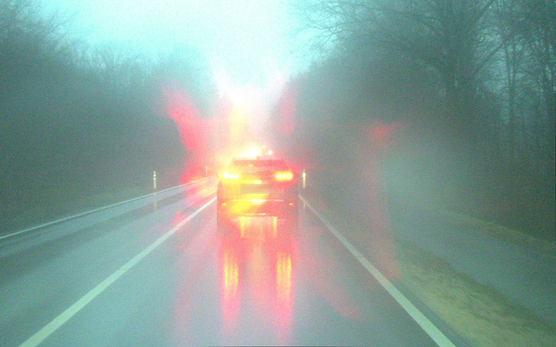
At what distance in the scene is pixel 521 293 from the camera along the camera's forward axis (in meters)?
11.6

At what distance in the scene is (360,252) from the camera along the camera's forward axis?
16.0 metres

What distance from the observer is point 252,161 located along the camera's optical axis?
65.7 ft

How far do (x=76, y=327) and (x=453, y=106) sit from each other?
36.4 m

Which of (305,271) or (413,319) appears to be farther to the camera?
(305,271)

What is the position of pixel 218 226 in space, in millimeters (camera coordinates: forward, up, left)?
(19993, -1135, 1163)

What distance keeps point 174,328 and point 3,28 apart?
33.7 m

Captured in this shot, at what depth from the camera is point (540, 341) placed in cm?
852

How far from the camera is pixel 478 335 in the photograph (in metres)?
8.73

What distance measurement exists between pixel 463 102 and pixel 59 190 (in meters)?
22.1

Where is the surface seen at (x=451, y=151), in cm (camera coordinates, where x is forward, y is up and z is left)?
(4412, 83, -778)

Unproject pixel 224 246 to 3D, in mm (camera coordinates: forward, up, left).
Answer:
(20134, -1552, 1042)

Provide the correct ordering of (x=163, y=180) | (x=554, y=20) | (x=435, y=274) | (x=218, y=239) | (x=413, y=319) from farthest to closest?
1. (x=163, y=180)
2. (x=554, y=20)
3. (x=218, y=239)
4. (x=435, y=274)
5. (x=413, y=319)

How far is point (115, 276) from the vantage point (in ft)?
38.6

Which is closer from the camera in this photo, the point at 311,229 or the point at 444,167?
the point at 311,229

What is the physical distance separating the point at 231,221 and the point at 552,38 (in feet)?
42.8

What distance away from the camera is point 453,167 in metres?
44.2

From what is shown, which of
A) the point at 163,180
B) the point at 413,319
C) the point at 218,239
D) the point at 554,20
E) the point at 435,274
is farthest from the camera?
the point at 163,180

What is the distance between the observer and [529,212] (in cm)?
3151

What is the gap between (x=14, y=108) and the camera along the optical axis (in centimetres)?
4321

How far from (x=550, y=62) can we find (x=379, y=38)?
42.3 feet

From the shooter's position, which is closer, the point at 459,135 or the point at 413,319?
the point at 413,319

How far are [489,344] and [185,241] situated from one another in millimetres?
12225
